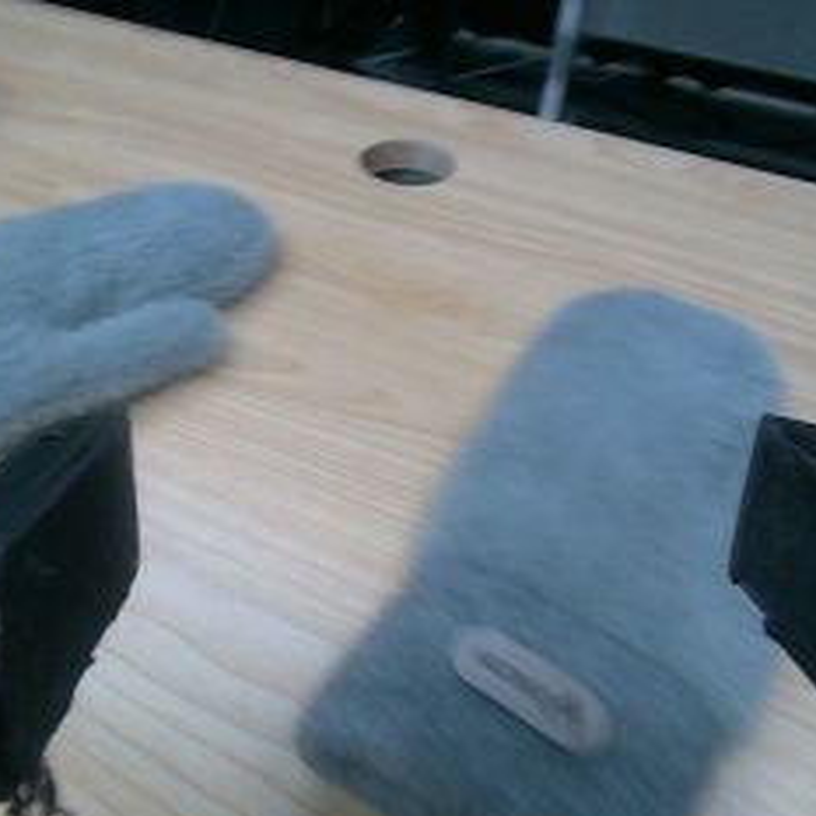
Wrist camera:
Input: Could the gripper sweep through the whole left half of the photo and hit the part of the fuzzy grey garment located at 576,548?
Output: no
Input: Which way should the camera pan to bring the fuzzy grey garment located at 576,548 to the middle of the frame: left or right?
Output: right
